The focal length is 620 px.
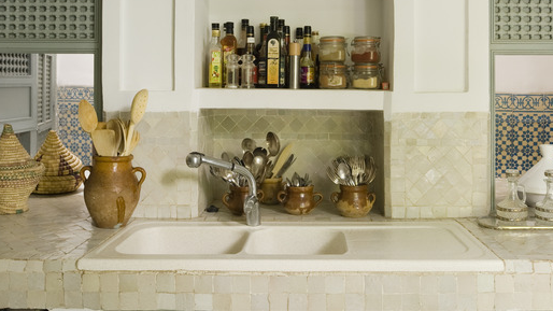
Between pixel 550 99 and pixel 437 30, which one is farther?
pixel 550 99

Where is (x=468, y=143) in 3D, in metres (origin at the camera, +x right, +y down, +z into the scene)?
(0.79, -0.05, 2.52)

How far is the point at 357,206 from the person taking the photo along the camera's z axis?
255 cm

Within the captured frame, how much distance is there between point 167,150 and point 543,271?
1477mm

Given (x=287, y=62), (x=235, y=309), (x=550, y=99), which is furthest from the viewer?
(x=550, y=99)

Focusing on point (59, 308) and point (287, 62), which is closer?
point (59, 308)

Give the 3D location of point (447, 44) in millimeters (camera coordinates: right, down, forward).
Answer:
(696, -452, 2513)

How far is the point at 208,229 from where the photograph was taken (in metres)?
2.46

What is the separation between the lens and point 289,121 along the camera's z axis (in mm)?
2971

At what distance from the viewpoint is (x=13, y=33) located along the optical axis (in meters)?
2.65

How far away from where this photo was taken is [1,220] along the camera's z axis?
2540 millimetres

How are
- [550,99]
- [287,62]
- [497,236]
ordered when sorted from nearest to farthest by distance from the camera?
[497,236] → [287,62] → [550,99]

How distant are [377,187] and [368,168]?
0.24 metres

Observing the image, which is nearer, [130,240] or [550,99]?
[130,240]

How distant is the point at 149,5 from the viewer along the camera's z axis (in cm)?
253

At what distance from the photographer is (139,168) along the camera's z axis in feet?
7.91

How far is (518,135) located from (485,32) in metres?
1.82

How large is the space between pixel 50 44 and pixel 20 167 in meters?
0.52

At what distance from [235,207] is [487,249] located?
1.05 metres

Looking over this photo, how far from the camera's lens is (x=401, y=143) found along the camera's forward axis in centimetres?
253

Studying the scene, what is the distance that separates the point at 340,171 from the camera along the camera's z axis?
102 inches

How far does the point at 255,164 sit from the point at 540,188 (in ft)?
4.02

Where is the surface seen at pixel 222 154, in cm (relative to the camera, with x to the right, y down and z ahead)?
(-25, 0, 291)
